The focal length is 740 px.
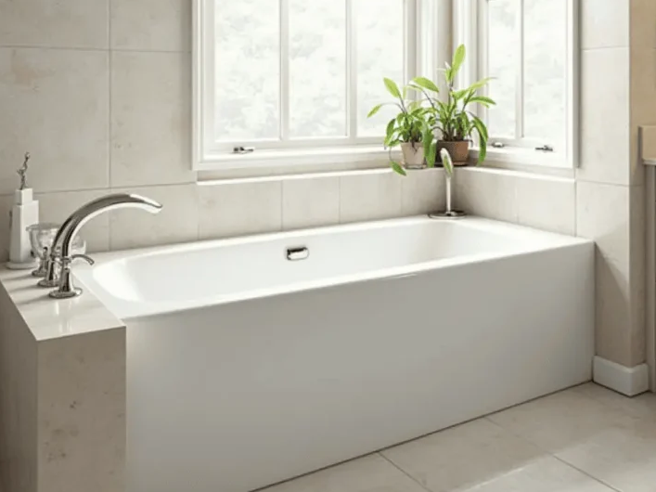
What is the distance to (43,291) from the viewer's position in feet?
7.29

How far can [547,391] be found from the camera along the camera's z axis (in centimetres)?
293

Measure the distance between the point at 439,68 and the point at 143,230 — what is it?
173 cm

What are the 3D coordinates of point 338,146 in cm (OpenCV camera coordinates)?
(5, -49, 362)

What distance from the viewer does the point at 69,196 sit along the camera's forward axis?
278cm

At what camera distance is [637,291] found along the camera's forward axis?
2.89 m

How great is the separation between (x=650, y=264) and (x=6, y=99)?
2475mm

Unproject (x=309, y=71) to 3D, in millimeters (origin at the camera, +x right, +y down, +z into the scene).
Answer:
(-85, -823, 3504)

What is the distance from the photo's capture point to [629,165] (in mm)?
2820

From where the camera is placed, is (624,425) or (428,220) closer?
(624,425)

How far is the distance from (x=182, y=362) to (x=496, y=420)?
124 centimetres

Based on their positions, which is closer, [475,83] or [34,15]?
[34,15]

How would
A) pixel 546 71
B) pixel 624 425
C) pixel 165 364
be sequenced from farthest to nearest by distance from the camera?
pixel 546 71 > pixel 624 425 > pixel 165 364

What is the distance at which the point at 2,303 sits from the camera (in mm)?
2329

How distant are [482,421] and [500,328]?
354mm

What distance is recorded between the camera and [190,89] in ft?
9.74

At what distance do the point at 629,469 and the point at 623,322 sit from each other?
30.7 inches

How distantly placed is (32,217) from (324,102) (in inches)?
60.0

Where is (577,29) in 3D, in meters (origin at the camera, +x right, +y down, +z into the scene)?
(1.03, -0.90, 3.00)

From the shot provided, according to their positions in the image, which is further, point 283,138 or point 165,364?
point 283,138

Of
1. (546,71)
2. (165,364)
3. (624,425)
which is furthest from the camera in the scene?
(546,71)

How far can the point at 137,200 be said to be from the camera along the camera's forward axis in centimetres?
210

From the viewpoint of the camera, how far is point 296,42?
3450 mm
